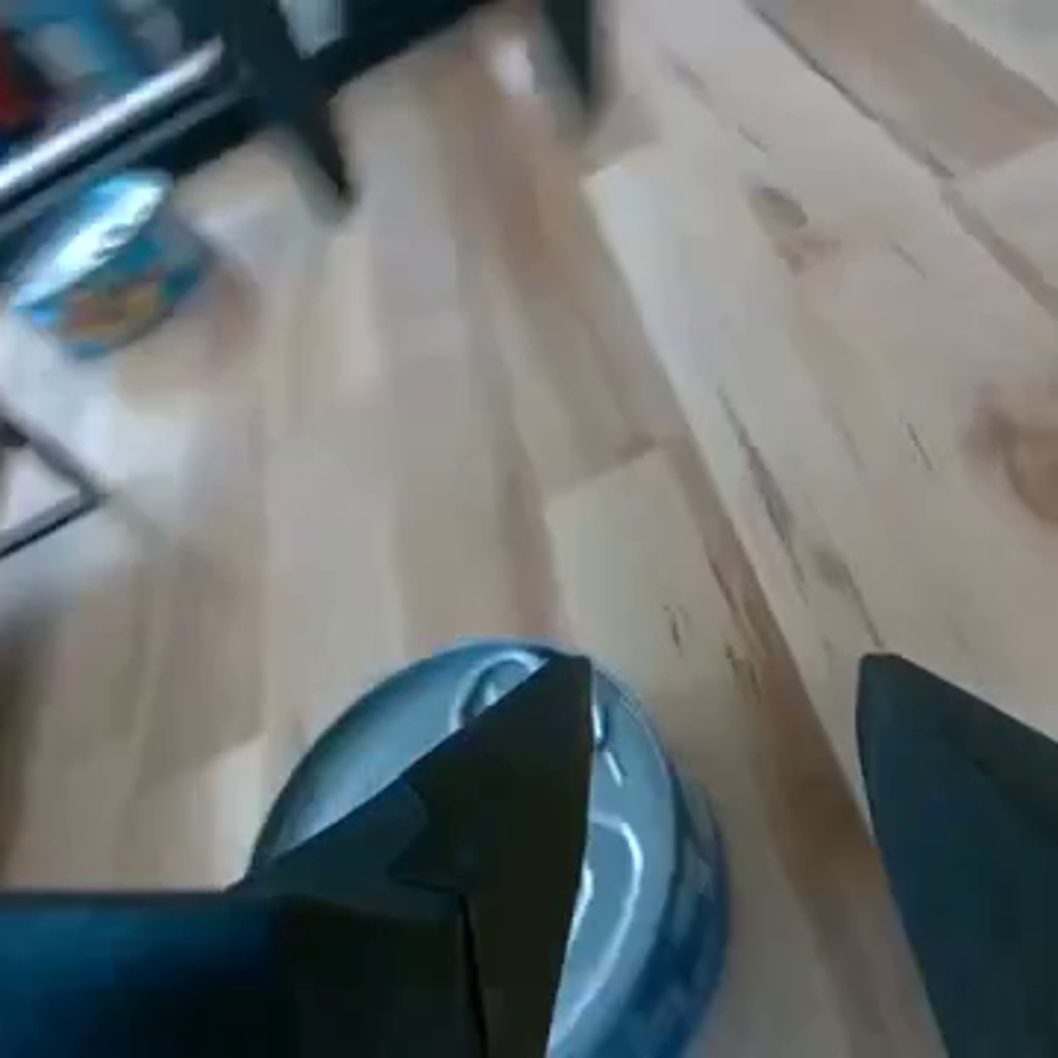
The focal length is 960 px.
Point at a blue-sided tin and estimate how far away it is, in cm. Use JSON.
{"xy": [119, 263], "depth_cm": 39.0}
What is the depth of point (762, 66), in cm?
34.1
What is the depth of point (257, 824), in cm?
22.6
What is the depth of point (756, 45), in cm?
35.1
